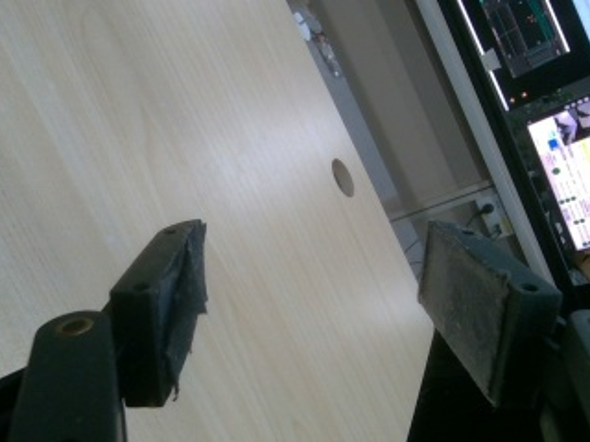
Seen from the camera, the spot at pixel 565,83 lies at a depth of 138.0 centimetres.
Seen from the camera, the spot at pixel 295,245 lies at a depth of 35.8 centimetres.
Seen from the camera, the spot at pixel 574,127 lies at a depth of 133.9 centimetres.
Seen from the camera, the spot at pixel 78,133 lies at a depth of 21.1 centimetres.
